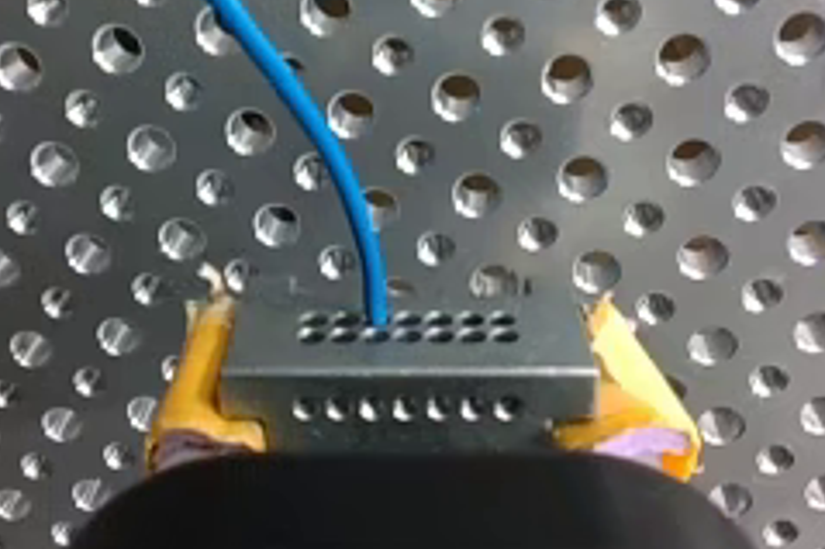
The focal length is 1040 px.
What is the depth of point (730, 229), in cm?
19.7
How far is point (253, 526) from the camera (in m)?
0.082
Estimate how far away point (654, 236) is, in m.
0.199
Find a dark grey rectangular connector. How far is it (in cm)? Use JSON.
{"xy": [460, 381], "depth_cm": 12.0}
